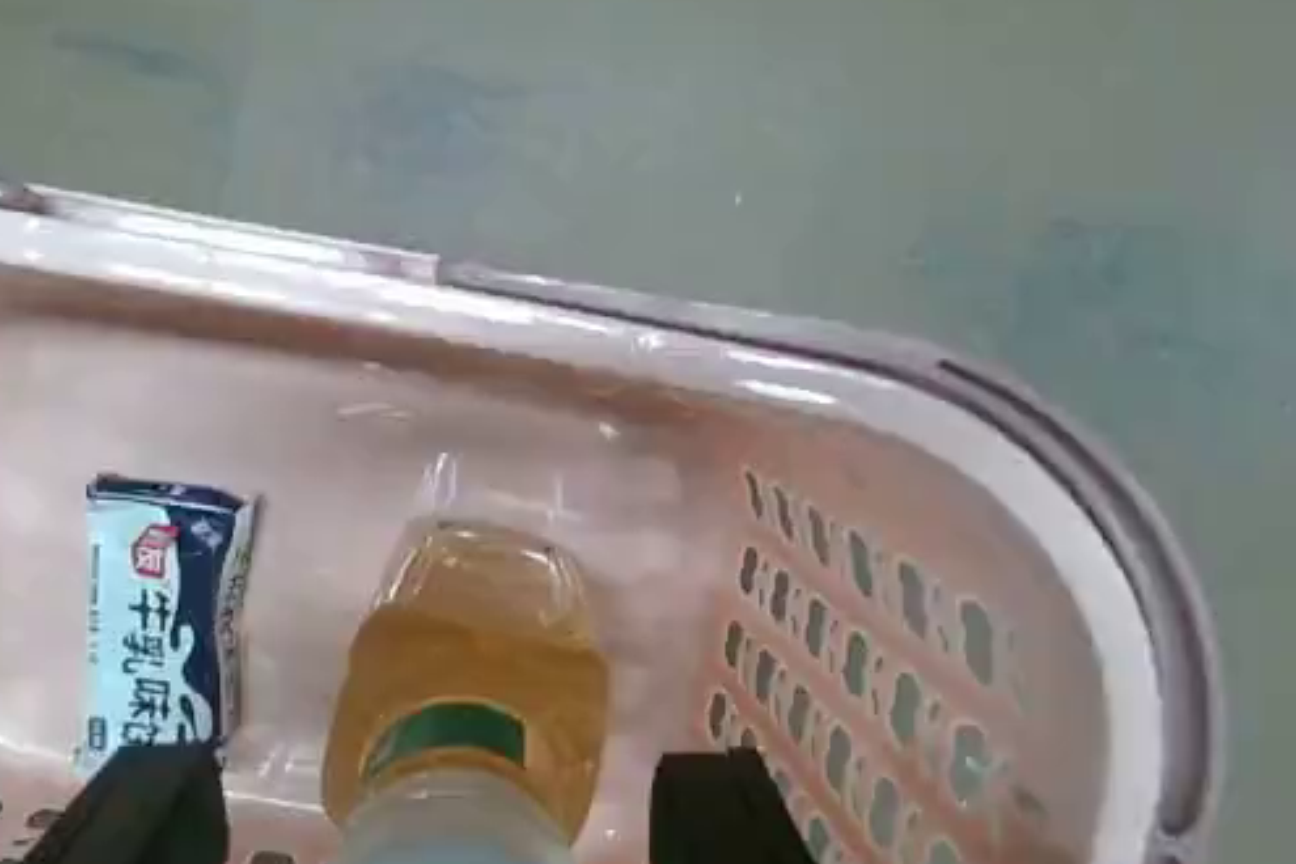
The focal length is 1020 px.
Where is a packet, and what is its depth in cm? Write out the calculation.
Location: (161, 648)
Edges: (90, 623), (239, 629)
Size in pixels = sqrt((239 - 90)^2 + (629 - 623)^2) = 149 px
Real size: about 4.2 cm
Depth = focal length * real size / size in pixels = 1020 * 4.2 / 149 = 28.8 cm
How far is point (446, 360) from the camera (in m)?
0.29
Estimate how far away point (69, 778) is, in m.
0.31
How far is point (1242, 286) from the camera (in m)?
0.30
